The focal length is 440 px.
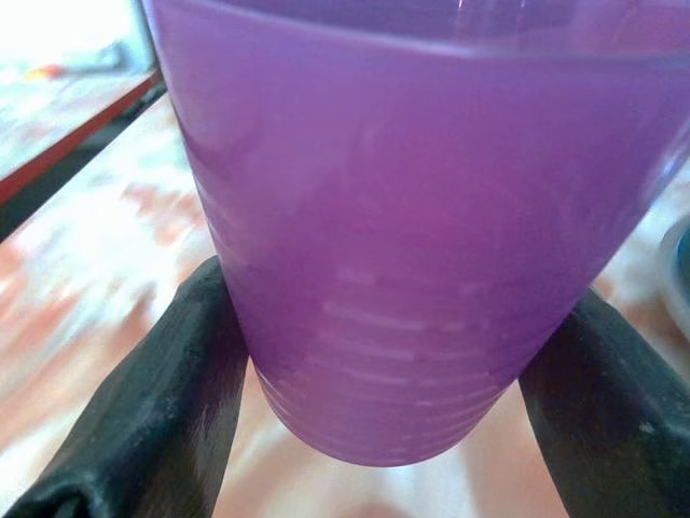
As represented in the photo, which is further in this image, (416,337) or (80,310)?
(80,310)

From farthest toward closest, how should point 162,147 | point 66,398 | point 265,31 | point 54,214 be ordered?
point 162,147 → point 54,214 → point 66,398 → point 265,31

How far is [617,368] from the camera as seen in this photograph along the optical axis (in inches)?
2.41

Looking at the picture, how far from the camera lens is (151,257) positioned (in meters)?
0.274

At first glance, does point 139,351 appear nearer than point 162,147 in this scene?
Yes

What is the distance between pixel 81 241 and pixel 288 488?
0.231 metres

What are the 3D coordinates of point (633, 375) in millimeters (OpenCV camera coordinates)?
(40, 16, 59)

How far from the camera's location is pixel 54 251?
28.3 centimetres

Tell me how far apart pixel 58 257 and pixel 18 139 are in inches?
13.49

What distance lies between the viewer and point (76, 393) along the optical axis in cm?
19.3

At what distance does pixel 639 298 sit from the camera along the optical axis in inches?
8.97

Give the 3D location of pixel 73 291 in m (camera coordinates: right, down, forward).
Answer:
(-0.156, 0.020, 0.248)

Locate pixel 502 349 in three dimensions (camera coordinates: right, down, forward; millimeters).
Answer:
(23, 13, 64)

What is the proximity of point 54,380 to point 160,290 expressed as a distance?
0.220 feet

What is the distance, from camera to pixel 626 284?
23.8cm

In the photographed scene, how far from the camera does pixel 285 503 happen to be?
0.489 feet

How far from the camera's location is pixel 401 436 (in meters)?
0.078

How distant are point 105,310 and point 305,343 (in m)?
0.213

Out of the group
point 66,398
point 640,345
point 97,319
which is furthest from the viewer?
point 97,319

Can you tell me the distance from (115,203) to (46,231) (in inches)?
2.02

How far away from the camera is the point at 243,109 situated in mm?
49

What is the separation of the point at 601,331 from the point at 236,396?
0.061 metres

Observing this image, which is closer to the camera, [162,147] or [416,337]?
[416,337]
